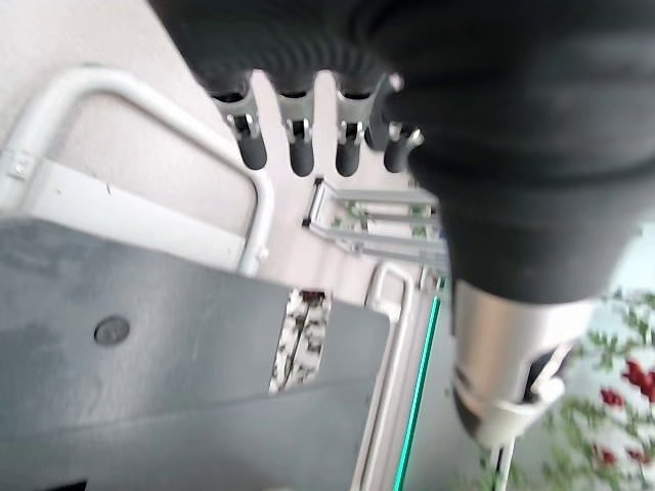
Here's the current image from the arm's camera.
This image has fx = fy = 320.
* **proximity winner the spot at pixel (x=516, y=217) vs the spot at pixel (x=174, y=355):** the spot at pixel (x=516, y=217)
* **the spot at pixel (x=106, y=475)-the spot at pixel (x=231, y=198) closer to camera:** the spot at pixel (x=106, y=475)
* **distance from camera to the spot at pixel (x=548, y=344):** 66 mm
* **deeper object, the spot at pixel (x=174, y=377) vs the spot at pixel (x=234, y=160):** the spot at pixel (x=234, y=160)
